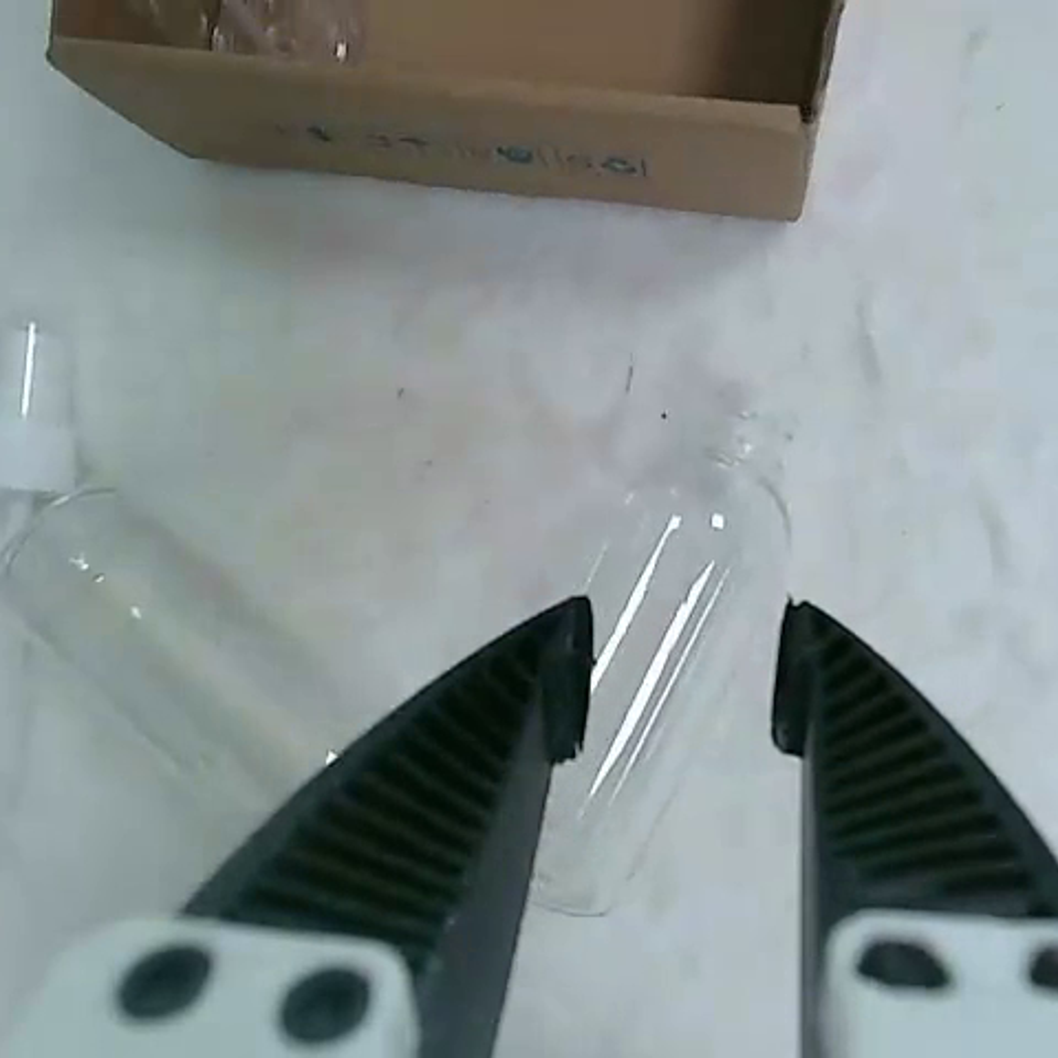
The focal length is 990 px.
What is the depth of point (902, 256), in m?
0.234
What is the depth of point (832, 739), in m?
0.110
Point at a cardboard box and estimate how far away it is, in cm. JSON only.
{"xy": [679, 104], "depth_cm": 18.0}
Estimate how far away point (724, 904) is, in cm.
23.0
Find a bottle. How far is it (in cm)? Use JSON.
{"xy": [684, 583], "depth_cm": 23.5}
